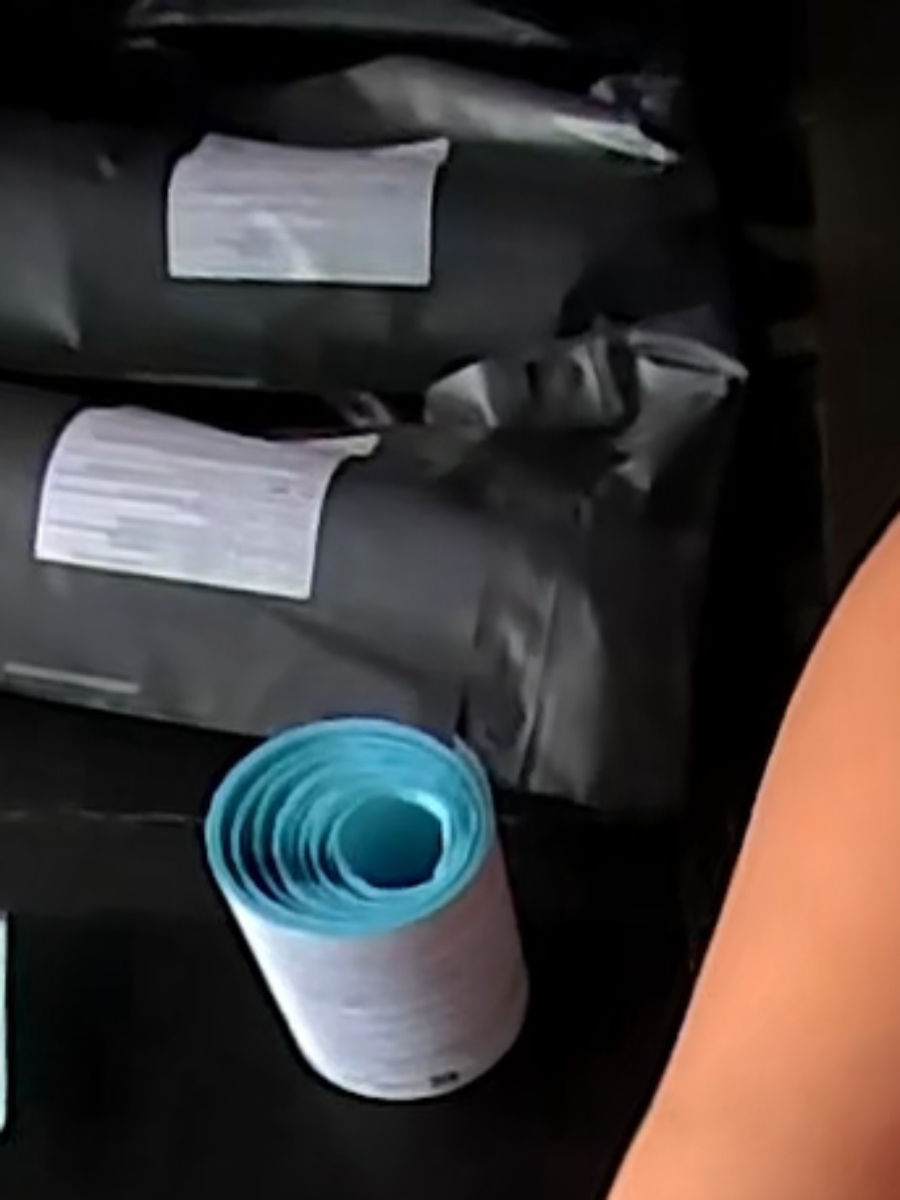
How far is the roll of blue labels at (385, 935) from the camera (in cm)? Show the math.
Edges: (369, 721), (369, 1102)
True size: about 11.1 cm
Size in pixels = 1102 - 721 = 381 px
Focal length: about 1780 px
Distance from the camera = focal length * true size / size in pixels = 1780 * 11.1 / 381 = 51.9 cm
